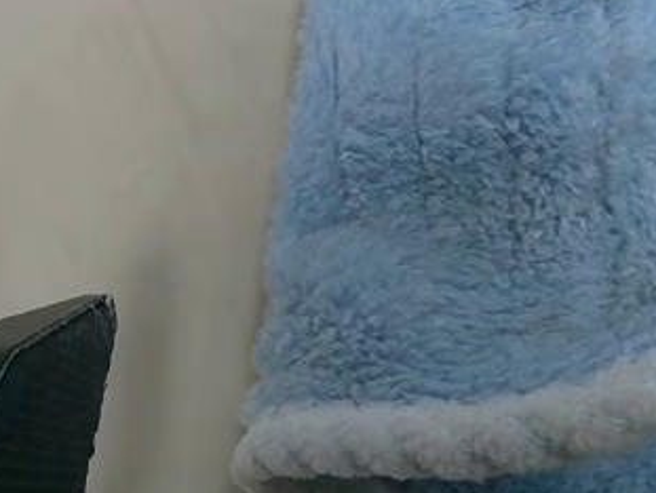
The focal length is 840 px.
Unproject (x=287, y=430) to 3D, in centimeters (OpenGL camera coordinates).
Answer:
(-0.5, -2.1, -9.4)

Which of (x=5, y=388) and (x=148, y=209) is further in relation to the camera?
(x=148, y=209)

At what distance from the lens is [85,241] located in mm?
145

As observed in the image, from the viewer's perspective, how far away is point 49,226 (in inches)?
5.86

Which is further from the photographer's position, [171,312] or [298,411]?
[171,312]

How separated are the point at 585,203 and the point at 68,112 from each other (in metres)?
0.098

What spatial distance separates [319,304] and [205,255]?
37 mm

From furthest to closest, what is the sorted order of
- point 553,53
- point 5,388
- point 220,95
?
1. point 220,95
2. point 553,53
3. point 5,388

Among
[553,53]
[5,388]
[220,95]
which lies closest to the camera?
[5,388]

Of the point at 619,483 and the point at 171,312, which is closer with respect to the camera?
the point at 619,483

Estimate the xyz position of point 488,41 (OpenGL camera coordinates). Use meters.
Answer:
(0.020, 0.025, -0.103)

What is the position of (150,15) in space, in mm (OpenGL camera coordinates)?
(-31, 41, -146)

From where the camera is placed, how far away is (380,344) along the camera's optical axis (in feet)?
0.312

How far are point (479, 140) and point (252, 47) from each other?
5.2 centimetres

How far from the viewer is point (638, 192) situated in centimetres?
8.8

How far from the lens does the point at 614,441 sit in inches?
3.06

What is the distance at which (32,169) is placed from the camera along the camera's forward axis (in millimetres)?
152

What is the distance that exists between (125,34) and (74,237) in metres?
0.037

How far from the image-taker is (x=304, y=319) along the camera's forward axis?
0.102m

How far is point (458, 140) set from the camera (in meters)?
0.099

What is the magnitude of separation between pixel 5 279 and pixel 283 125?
60 mm

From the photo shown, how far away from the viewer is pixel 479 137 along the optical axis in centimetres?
9.8
